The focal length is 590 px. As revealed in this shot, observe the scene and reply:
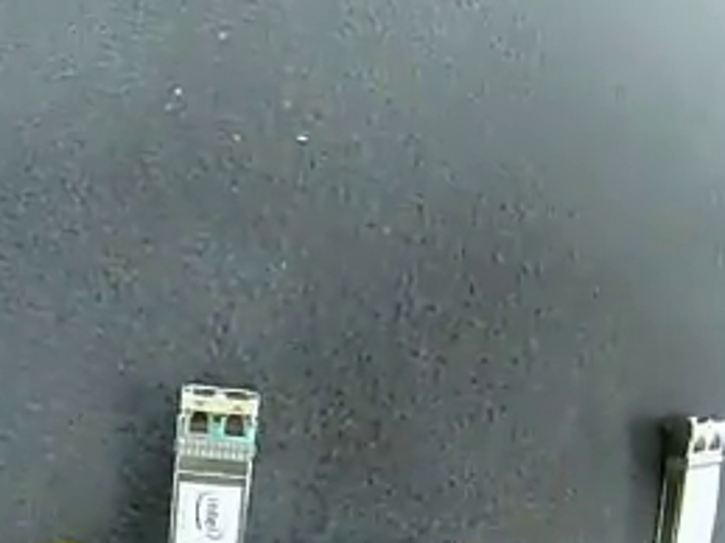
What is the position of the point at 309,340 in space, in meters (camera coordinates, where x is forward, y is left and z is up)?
(0.116, 0.010, -0.014)

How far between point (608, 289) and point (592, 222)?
17 mm

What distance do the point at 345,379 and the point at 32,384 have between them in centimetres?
6.2

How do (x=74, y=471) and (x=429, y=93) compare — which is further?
(x=429, y=93)

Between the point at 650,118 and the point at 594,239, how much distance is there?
4.8cm

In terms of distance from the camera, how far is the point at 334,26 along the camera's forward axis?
0.13m

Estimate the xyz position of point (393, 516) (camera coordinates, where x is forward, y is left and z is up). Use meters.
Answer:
(0.113, -0.007, -0.049)

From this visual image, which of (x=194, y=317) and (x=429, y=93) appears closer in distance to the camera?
(x=194, y=317)

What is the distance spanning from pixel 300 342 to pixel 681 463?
0.322ft

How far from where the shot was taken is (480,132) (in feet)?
0.45

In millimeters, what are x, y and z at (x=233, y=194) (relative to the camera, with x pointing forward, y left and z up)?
(118, 26, 16)

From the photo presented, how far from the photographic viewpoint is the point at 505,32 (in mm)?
146

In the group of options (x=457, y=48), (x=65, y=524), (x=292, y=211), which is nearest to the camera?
(x=65, y=524)

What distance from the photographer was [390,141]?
130 millimetres

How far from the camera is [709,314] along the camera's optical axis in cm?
14.7

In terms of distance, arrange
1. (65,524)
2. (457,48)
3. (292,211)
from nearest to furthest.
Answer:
1. (65,524)
2. (292,211)
3. (457,48)

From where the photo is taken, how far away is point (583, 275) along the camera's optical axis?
0.14 m

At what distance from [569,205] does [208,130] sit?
3.40 inches

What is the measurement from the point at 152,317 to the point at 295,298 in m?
0.03

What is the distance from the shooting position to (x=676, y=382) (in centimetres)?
13.9

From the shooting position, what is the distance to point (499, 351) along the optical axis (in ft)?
0.41

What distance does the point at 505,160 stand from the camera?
13.7 centimetres
